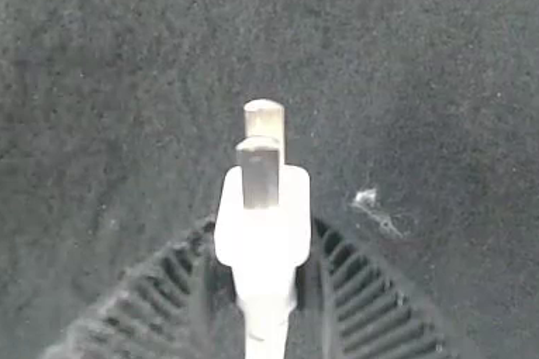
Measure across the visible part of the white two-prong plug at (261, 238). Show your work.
True size ~ 1.7 cm
Endpoints: (216, 230), (308, 247)
Apparent size = sqrt((308 - 216)**2 + (247 - 230)**2) = 94 px
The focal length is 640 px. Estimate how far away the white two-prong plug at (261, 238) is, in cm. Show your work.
Distance = focal length * true size / apparent size = 640 * 1.7 / 94 = 11.6 cm
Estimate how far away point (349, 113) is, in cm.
17.8
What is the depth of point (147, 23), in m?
0.177
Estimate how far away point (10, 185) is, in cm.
17.3
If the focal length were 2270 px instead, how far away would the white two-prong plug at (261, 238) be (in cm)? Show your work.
Distance = focal length * true size / apparent size = 2270 * 1.7 / 94 = 41.1 cm
